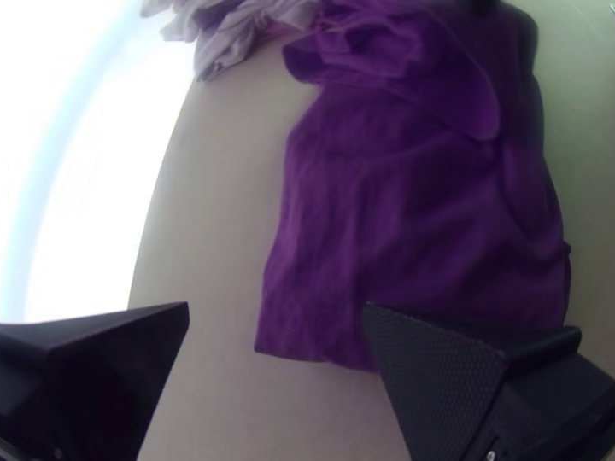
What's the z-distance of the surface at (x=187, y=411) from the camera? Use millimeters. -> 233 millimeters.
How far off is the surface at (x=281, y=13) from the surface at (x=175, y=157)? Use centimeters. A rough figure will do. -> 24 centimeters.
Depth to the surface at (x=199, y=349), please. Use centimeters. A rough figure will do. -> 25 centimeters.
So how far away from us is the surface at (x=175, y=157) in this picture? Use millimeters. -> 375 millimeters.
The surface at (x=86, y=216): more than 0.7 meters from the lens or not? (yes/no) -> No.
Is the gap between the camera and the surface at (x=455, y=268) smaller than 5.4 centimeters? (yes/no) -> No.
